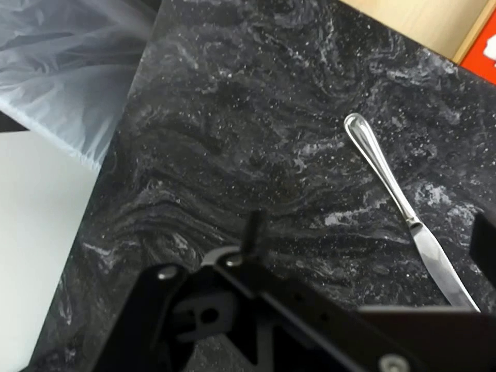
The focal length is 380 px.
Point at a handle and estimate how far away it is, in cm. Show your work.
Position in the image: (356, 125)
Edge pixels: (348, 114), (420, 222)
Span in pixels = sqrt((420 - 348)^2 + (222 - 114)^2) = 130 px
Physical span: about 11.5 cm
Depth = focal length * physical span / span in pixels = 380 * 11.5 / 130 = 33.6 cm
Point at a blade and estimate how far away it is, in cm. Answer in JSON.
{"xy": [432, 253], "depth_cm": 33.9}
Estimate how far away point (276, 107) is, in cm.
35.9
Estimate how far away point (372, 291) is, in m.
0.37
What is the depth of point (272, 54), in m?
0.35
